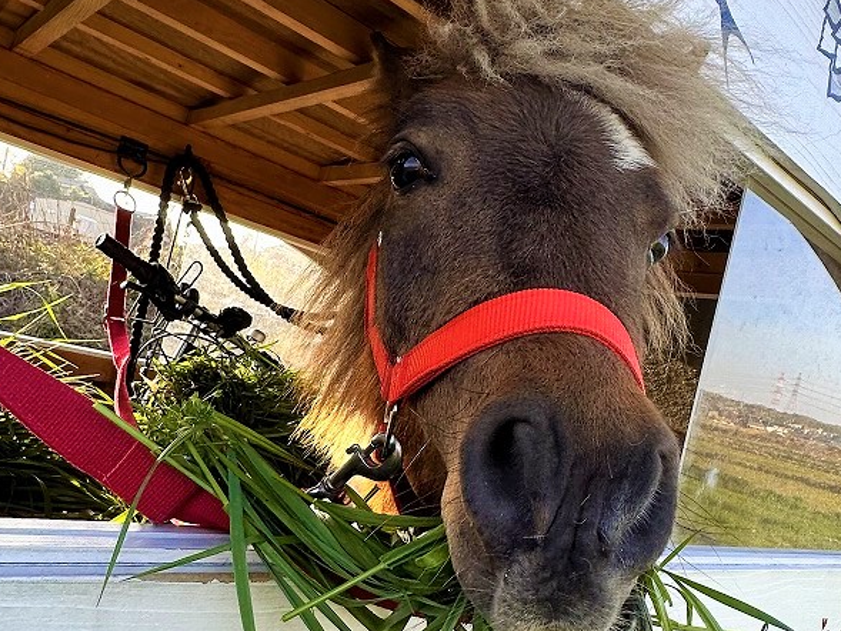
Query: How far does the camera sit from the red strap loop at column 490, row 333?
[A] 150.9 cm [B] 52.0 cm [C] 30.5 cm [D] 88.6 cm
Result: B
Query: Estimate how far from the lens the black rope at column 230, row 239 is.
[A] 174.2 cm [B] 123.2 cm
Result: B
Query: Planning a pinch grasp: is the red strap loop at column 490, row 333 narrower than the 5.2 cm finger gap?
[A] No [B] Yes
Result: B
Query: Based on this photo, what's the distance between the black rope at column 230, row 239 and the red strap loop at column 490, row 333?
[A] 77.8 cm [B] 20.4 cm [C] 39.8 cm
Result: A
